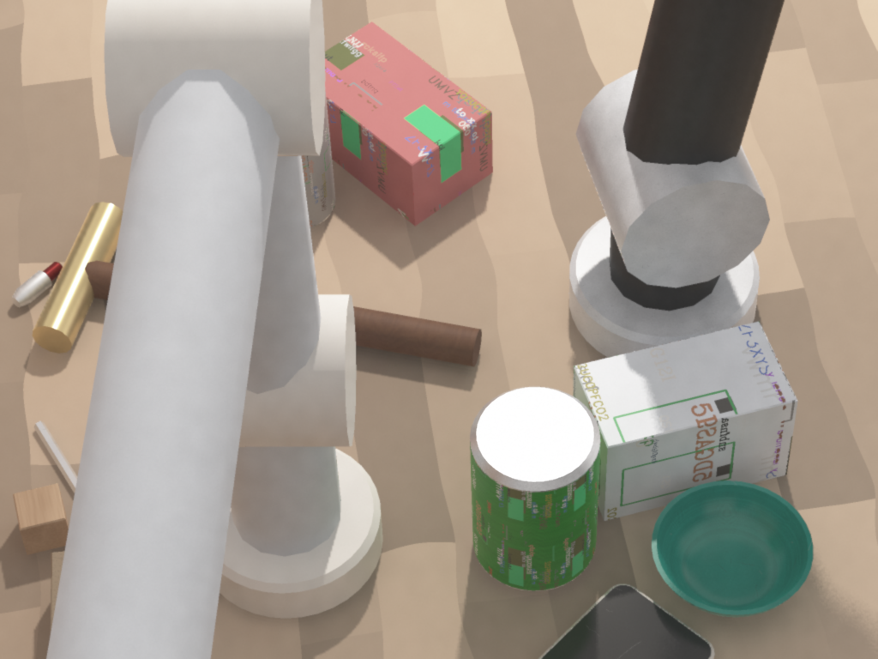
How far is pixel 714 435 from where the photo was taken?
4.456ft

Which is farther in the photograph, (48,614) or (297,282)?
(48,614)

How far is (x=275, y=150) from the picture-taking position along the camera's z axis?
103.1 centimetres

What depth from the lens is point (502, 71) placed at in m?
1.644

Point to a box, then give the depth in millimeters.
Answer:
(403,124), 1529 millimeters

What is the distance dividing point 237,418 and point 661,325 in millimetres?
537

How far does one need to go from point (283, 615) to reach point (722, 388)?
11.47 inches

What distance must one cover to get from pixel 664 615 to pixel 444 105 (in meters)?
0.394

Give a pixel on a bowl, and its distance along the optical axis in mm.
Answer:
[732, 548], 1376 mm

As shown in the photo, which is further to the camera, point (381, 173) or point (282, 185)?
point (381, 173)

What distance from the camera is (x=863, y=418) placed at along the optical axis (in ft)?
4.722

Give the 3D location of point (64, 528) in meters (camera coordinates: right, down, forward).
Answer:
(-0.225, 0.119, 1.381)

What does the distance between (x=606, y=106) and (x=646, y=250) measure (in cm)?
9.4

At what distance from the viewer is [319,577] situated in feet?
4.379

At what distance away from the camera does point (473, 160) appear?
155.5cm

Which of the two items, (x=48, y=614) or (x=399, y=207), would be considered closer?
(x=48, y=614)

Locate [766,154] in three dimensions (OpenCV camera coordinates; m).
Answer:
(0.225, -0.120, 1.585)

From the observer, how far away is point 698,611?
1.353m

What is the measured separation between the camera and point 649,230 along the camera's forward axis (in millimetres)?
1365
